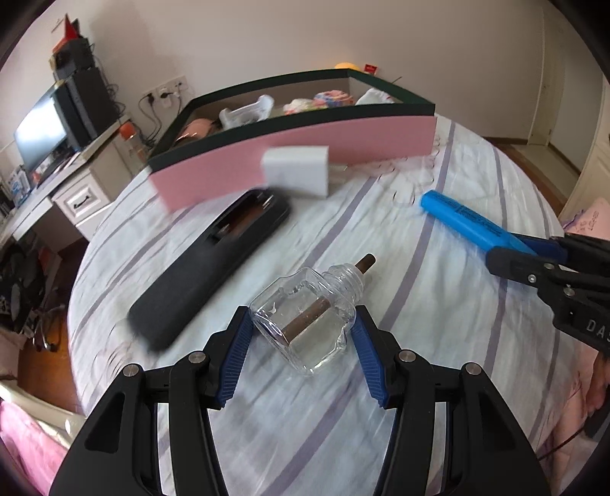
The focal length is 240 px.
Pixel 239,155 is less than 7 centimeters from camera, true? Yes or no?
no
is pixel 479,258 further away than 9 centimeters from cam
Yes or no?
yes
What's the camera depth reading for pixel 254,59?
roughly 88.7 centimeters
I want to know how far pixel 195,295 is from the camera.
roughly 13.1 centimeters
How far does the camera sit from pixel 130,310?
roughly 12.6 centimeters
